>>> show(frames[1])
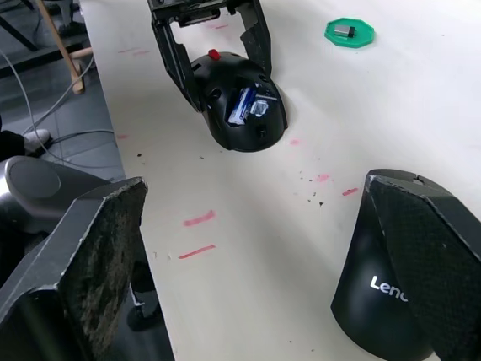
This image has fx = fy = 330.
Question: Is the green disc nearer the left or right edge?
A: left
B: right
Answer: B

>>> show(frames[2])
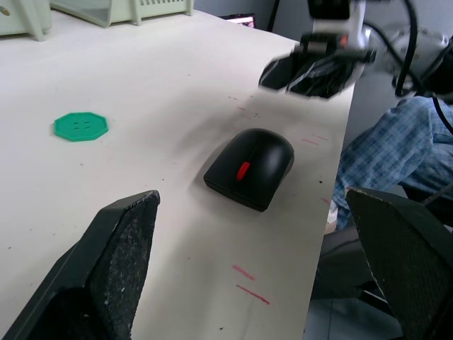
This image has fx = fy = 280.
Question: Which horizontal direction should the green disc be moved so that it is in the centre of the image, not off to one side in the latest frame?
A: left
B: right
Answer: B

